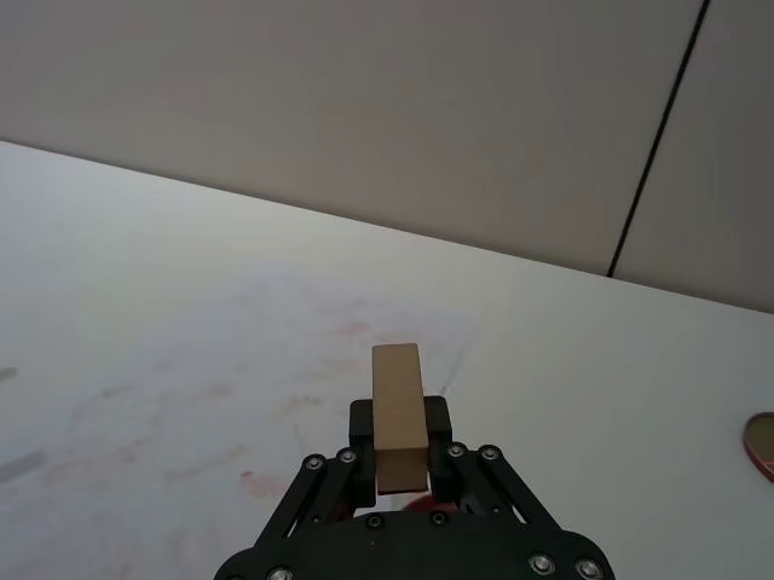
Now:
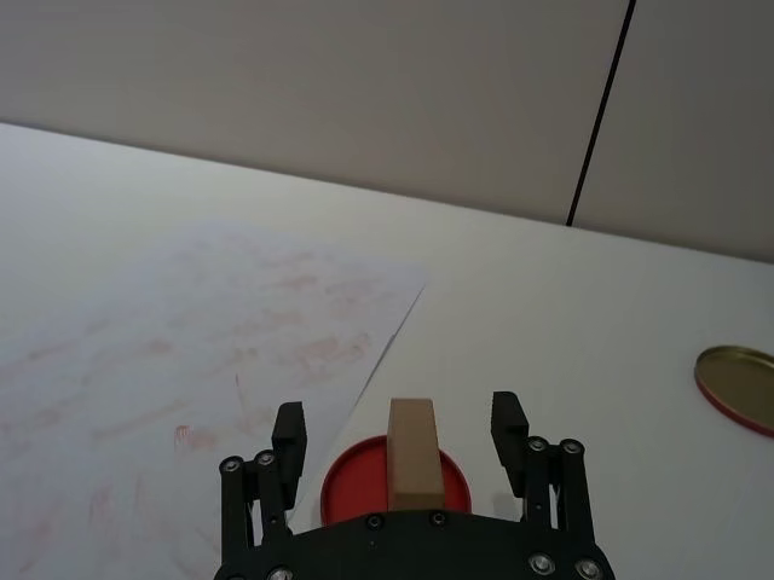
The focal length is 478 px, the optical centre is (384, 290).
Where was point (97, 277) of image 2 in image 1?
[165, 319]
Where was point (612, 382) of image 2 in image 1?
[659, 443]
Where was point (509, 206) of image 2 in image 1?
[553, 255]
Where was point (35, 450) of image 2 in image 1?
[118, 489]
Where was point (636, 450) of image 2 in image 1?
[686, 516]
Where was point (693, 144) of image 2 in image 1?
[740, 203]
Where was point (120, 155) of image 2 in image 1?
[180, 196]
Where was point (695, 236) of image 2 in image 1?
[742, 291]
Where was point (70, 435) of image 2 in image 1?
[148, 476]
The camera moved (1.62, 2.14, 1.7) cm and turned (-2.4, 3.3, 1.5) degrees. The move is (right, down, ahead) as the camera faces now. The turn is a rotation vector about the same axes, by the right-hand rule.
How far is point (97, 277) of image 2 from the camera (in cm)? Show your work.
In image 1: (165, 319)
Lens distortion: small
With the camera's turn undone = (165, 319) rotated by (2.4, -3.3, -1.5) degrees = (132, 306)
Shift in x = 132 - 97 = 35 px
Pixels from centre = 132 - 384 = -252 px
Depth = (focal length * move right - pixels from centre * move ahead) / shift = (478 * 1.62 - (-252) * 1.7) / 35 = (774.36 - (-428.4)) / 35 = 1202.76 / 35 = 34.4 cm
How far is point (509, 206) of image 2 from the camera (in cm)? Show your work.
In image 1: (553, 255)
Lens distortion: small
With the camera's turn undone = (553, 255) rotated by (2.4, -3.3, -1.5) degrees = (522, 232)
Shift in y = 232 - 206 = 26 px
Pixels from centre = 232 - 290 = -58 px
Depth = (focal length * move down - pixels from centre * move ahead) / shift = (478 * 2.14 - (-58) * 1.7) / 26 = (1022.92 - (-98.6)) / 26 = 1121.52 / 26 = 43.1 cm
